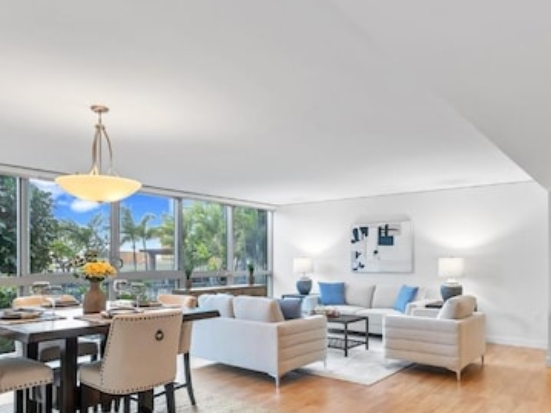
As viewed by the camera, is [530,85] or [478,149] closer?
[530,85]

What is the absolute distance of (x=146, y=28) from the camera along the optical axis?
226 cm

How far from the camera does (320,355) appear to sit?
185 inches

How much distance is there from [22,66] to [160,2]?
1165 mm

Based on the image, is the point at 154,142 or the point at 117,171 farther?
the point at 117,171

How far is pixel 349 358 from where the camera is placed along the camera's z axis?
207 inches

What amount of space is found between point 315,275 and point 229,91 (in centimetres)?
583

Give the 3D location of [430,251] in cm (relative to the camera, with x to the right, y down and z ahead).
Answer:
(252, 74, 698)

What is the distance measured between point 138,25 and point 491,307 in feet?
19.8

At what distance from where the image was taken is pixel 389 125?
3.65 meters

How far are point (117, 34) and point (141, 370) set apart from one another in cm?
185

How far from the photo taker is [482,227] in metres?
6.49

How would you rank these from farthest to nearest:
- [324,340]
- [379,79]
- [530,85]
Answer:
[324,340] > [379,79] > [530,85]

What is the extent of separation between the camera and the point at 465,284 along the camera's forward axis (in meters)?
6.55

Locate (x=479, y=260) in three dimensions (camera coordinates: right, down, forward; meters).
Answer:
(3.10, 0.82, 6.46)

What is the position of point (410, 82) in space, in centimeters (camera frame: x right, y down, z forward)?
(84, -75, 277)

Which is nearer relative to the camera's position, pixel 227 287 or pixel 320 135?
pixel 320 135

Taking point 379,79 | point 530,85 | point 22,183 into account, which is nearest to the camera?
point 530,85

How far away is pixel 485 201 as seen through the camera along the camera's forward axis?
651 cm

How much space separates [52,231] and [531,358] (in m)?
6.24

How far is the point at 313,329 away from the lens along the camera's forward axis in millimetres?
4648

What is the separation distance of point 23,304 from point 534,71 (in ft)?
13.6

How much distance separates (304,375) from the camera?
15.1 ft
